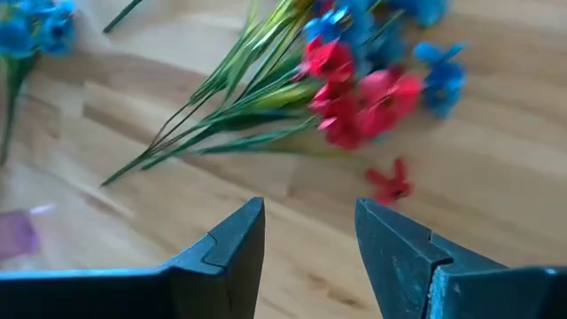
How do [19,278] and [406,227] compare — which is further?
[406,227]

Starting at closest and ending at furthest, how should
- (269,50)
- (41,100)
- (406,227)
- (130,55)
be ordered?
1. (406,227)
2. (269,50)
3. (130,55)
4. (41,100)

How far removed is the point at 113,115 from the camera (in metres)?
0.319

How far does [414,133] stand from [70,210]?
1.375ft

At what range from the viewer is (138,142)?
30.7 cm

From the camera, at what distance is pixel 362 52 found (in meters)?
0.171

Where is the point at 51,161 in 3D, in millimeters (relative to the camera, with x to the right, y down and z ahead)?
(-316, 3, 378)

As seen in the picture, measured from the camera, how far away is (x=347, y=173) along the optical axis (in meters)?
0.218

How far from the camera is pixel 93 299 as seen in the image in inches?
1.40

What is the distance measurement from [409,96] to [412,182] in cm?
7.3

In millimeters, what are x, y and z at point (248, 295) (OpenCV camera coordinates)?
(-11, 36, 76)

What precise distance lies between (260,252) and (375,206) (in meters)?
0.040

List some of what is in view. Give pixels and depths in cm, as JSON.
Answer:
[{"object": "loose red petal", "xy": [385, 182], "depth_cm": 20.4}]

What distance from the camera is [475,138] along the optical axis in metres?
0.182

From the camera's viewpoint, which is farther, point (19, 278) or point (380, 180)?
point (380, 180)

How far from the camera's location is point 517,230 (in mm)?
178

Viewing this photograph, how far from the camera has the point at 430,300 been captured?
0.061 meters

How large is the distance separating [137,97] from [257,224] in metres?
0.279
